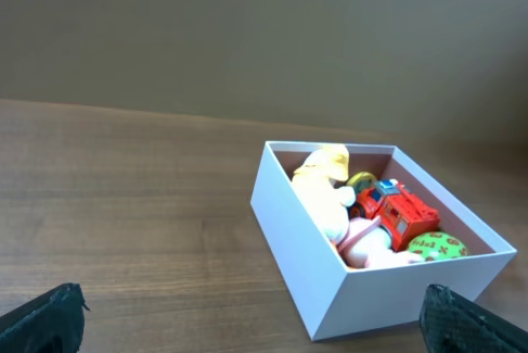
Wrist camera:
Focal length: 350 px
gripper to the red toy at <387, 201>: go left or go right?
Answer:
Right.
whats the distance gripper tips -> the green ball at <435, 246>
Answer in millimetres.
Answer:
308 mm.
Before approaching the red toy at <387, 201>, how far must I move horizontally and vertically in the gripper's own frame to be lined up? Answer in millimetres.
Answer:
Right: 151 mm, down: 129 mm.
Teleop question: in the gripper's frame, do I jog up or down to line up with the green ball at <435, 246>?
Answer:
Down.
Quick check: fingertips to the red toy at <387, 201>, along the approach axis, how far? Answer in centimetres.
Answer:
27.7 cm.
